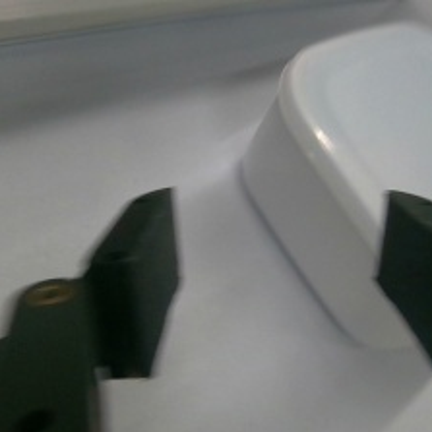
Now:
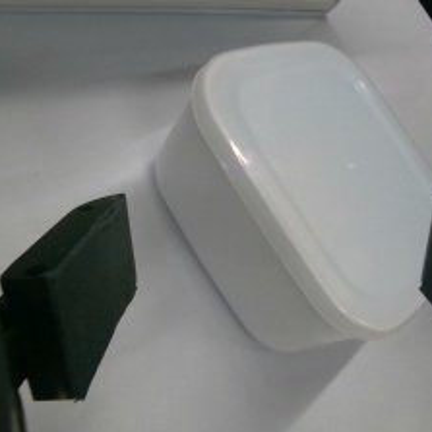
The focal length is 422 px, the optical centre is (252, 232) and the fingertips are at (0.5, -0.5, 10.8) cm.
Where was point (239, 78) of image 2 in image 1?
[327, 69]
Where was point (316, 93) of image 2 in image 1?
[407, 78]
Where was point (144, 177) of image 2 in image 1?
[231, 176]
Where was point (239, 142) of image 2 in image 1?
[327, 132]
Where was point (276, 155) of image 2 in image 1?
[364, 142]
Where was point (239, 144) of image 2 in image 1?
[327, 134]
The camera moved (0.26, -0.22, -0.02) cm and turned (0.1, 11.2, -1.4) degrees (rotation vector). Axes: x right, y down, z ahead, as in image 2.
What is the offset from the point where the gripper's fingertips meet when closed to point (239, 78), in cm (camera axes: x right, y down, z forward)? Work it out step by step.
Match in image 1: (327, 69)
Lens distortion: small
Corrected for the turn = (327, 69) rotated by (-0.1, -11.2, 1.4) degrees = (248, 73)
Parallax in x = 248 - 239 = 9 px, too small to triangulate
Estimated depth ≈ 15.9 cm
Right of the camera = (x - centre x) × depth / focal length = (239 - 252) × 15.9 / 422 = -0.5 cm
Down from the camera = (y - centre y) × depth / focal length = (78 - 232) × 15.9 / 422 = -5.8 cm
Offset = (right, down, depth) - fingertips = (-0.5, -5.8, 15.9) - (0.5, -0.5, 10.8) = (-1.0, -5.3, 5.1) cm
Would the fingertips close on that exact spot? no
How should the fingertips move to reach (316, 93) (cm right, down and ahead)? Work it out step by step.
Match in image 1: (407, 78)
Lens distortion: small
Corrected for the turn = (407, 78) rotated by (-0.1, -11.2, 1.4) degrees = (322, 89)
Parallax in x = 322 - 316 = 6 px, too small to triangulate
Estimated depth ≈ 18.4 cm
Right of the camera = (x - centre x) × depth / focal length = (316 - 252) × 18.4 / 422 = 2.8 cm
Down from the camera = (y - centre y) × depth / focal length = (93 - 232) × 18.4 / 422 = -6.1 cm
Offset = (right, down, depth) - fingertips = (2.8, -6.1, 18.4) - (0.5, -0.5, 10.8) = (2.3, -5.6, 7.6) cm
Would the fingertips close on that exact spot? no
